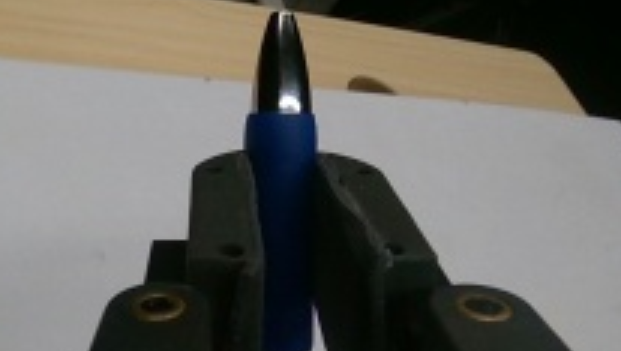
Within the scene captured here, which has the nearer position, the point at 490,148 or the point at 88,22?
the point at 88,22

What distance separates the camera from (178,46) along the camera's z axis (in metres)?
0.392

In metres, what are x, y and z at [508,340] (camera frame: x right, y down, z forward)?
(0.020, 0.017, 0.070)

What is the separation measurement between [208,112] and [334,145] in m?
0.076

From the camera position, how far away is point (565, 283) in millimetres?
408

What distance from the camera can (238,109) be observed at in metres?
0.355

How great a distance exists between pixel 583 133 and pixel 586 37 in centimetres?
72.3

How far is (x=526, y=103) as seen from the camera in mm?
557

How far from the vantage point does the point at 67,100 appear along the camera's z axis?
0.302 meters

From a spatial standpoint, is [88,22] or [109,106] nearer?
[109,106]

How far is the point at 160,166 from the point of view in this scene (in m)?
0.305

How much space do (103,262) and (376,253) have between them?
20.3 centimetres

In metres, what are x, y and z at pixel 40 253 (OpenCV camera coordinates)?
(-0.108, 0.031, 0.249)

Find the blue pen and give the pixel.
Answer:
(283,250)

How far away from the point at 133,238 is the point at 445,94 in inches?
11.95

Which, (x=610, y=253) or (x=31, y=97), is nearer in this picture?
(x=31, y=97)

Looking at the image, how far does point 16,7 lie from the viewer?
1.135 ft

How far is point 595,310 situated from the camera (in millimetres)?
406
